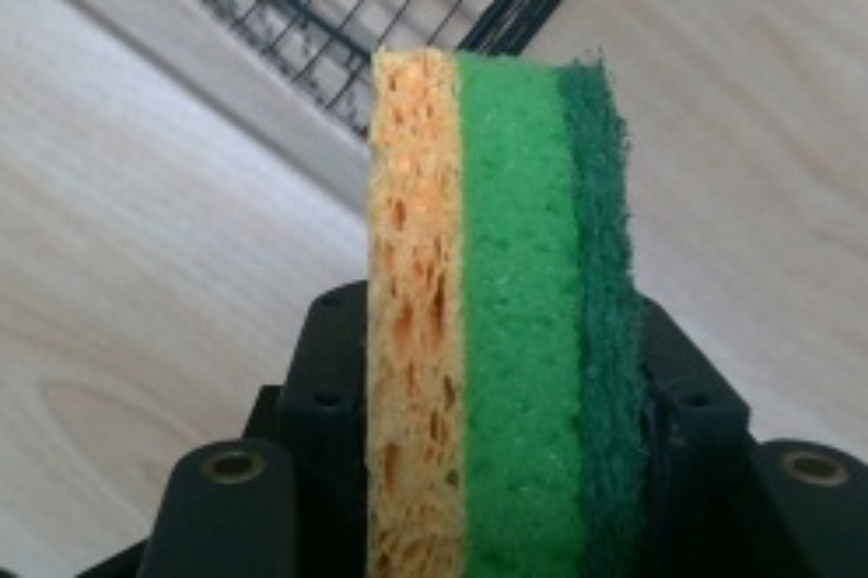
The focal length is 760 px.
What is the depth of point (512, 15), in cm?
23.8
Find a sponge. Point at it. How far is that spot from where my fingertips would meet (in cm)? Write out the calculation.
Where the fingertips would meet: at (475, 338), depth: about 11.2 cm
Sponge: at (502, 355), depth: about 7.1 cm
Ahead = object depth - fingertip depth = 7.1 - 11.2 = -4.1 cm
Right of the fingertips: about -0.1 cm
Down from the fingertips: about -0.1 cm
Straight-line distance = sqrt(ahead^2 + right^2 + down^2) = sqrt((-4.1)^2 + (-0.1)^2 + (-0.1)^2) = 4.1 cm
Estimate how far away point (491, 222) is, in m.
0.073
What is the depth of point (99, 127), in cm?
23.2
